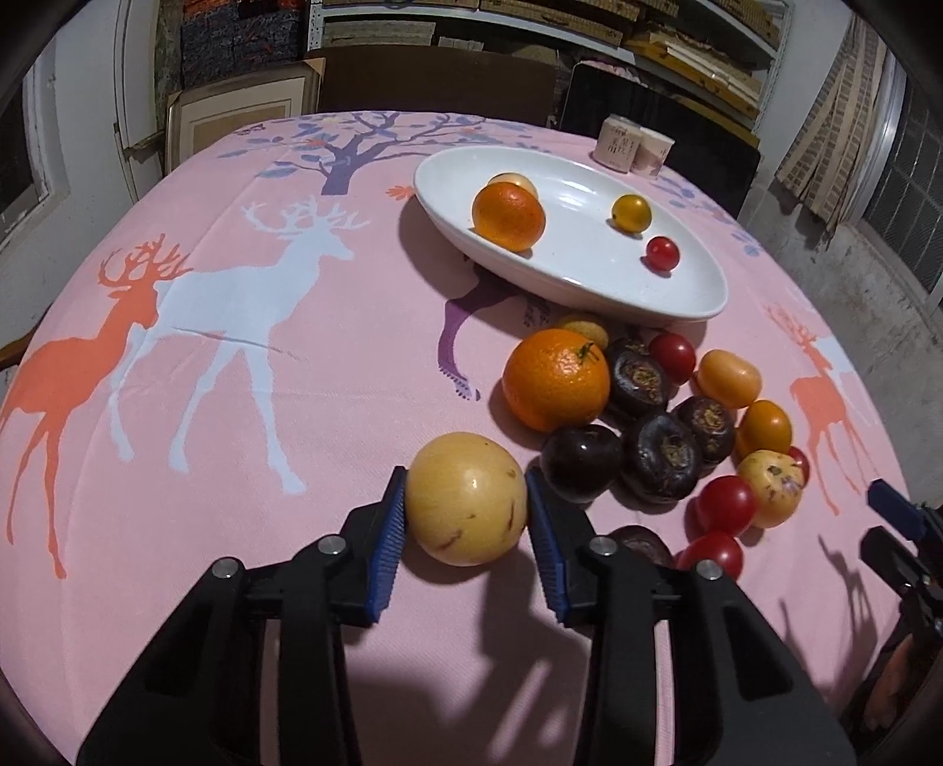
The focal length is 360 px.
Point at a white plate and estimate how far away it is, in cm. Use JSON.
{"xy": [587, 267], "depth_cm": 23.7}
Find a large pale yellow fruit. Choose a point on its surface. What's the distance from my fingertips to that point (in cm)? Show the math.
Where the fingertips would meet: pixel (465, 482), depth: about 13.1 cm
Large pale yellow fruit: pixel (466, 490), depth: about 9.6 cm
Forward = object depth - fingertip depth = 9.6 - 13.1 = -3.5 cm
Right of the fingertips: about 0.0 cm
Down from the fingertips: about -0.7 cm
Distance = sqrt(forward^2 + right^2 + down^2) = sqrt((-3.5)^2 + 0.0^2 + (-0.7)^2) = 3.6 cm
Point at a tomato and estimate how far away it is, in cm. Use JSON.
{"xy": [725, 506], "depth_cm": 12.0}
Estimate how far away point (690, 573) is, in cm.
6.2
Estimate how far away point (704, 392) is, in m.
0.184
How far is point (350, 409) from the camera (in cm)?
14.8
